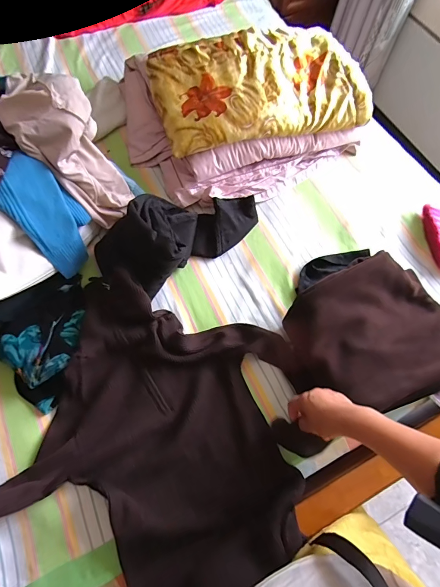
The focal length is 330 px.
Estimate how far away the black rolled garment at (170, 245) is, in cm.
75.8
